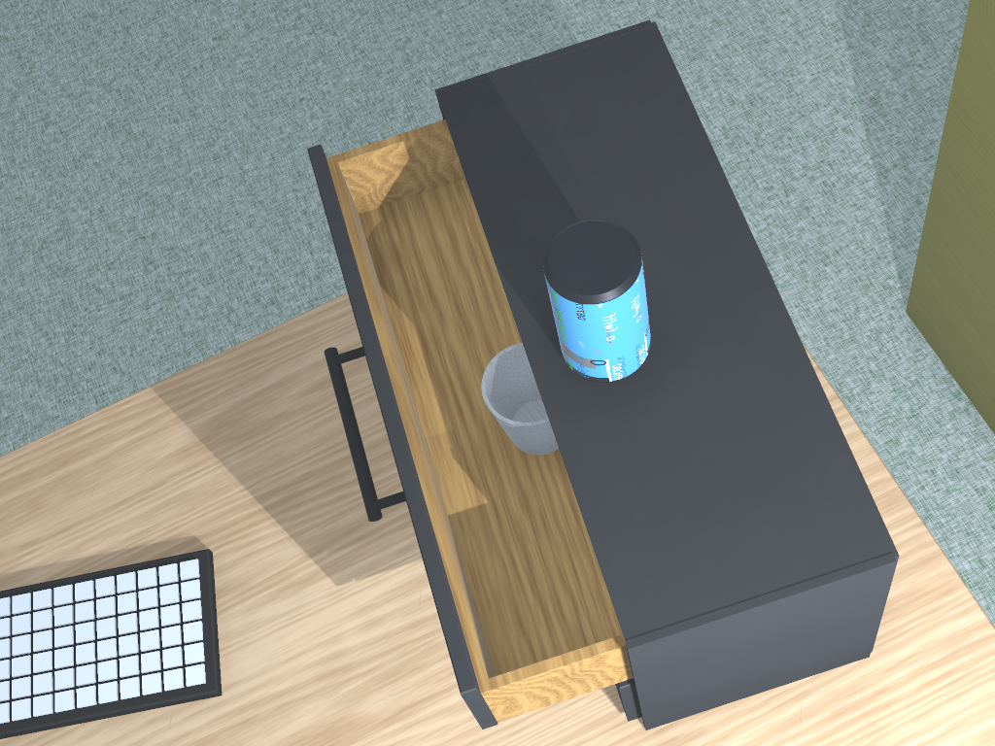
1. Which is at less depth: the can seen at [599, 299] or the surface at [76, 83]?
the can seen at [599, 299]
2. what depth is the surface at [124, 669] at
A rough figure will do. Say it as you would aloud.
one hundred twenty-three centimetres
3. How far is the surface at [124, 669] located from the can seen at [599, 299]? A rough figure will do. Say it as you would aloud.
fifty-six centimetres
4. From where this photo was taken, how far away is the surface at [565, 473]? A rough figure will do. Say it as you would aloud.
one hundred fifteen centimetres
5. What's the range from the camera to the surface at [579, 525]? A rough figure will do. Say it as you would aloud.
one hundred thirteen centimetres
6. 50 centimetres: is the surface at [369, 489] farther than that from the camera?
yes
